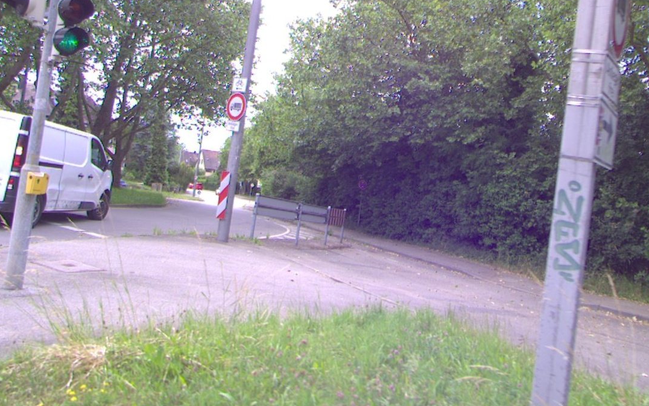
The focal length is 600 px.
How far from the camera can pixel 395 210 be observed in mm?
26158

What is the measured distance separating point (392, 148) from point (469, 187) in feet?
15.1

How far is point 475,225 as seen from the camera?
69.6 ft

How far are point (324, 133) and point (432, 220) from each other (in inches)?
405

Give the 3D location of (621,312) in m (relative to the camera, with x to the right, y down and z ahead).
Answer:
(6.52, 2.33, 12.49)

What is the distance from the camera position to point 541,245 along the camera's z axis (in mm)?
18995

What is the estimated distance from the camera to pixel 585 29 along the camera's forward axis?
11.0ft

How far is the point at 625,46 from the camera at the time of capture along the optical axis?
3.33 m

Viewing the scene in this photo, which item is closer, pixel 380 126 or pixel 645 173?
pixel 645 173

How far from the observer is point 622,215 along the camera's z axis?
15.7 m

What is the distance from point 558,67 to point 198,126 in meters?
35.2

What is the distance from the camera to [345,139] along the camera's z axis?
2751 centimetres

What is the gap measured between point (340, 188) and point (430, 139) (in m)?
10.9

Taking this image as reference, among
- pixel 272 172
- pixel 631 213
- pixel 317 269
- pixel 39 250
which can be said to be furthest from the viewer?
pixel 272 172

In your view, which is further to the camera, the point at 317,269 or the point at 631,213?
the point at 631,213

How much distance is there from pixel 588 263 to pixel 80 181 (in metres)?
12.1

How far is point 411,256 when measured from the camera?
20133 mm

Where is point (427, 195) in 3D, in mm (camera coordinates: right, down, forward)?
(4344, -308, 24503)

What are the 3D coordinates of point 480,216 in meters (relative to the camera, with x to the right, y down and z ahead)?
(5.65, 0.49, 21.01)

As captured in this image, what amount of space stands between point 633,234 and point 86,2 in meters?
15.2

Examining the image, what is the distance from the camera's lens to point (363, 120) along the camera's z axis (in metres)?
26.2

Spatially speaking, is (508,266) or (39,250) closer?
(39,250)

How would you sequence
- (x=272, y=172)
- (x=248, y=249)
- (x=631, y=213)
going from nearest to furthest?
(x=248, y=249) → (x=631, y=213) → (x=272, y=172)
